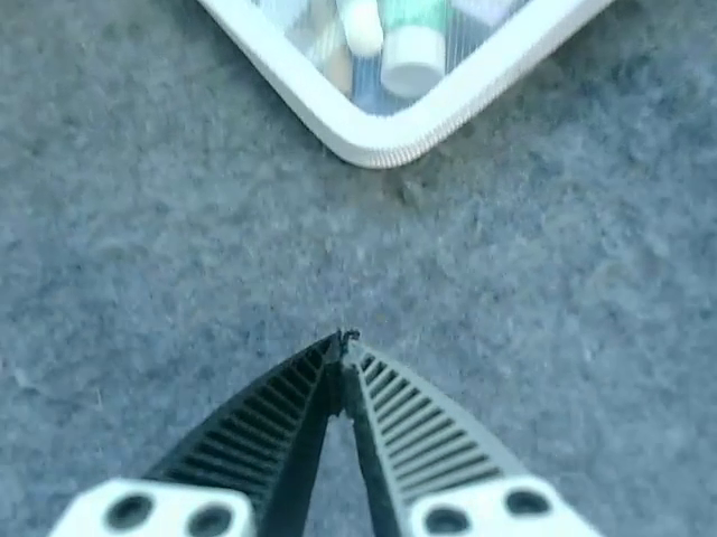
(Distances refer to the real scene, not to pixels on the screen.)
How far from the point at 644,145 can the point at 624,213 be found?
2.2cm

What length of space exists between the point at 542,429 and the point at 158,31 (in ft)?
0.617

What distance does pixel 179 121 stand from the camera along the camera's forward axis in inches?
7.02

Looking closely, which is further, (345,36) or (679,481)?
(345,36)

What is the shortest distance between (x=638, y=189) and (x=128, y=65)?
7.04 inches

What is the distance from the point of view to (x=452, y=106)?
0.148 m

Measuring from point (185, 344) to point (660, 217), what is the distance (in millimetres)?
147

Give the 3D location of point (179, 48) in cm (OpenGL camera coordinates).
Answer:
(-6.5, 8.0, -18.5)

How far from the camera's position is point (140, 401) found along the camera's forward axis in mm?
157

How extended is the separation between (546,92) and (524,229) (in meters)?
0.046

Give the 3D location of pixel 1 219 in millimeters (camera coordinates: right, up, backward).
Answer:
(-126, 17, -179)

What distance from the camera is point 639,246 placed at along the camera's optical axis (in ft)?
0.481

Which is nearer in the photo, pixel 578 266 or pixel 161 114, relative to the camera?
pixel 578 266

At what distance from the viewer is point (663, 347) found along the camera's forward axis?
140 mm

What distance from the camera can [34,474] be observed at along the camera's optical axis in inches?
6.16

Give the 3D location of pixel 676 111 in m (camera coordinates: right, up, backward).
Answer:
(0.096, 0.047, -0.154)

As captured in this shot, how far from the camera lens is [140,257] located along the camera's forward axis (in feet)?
0.551

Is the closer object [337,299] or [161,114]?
[337,299]

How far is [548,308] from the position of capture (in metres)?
0.146

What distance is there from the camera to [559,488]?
0.135 meters

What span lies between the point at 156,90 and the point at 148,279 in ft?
0.229
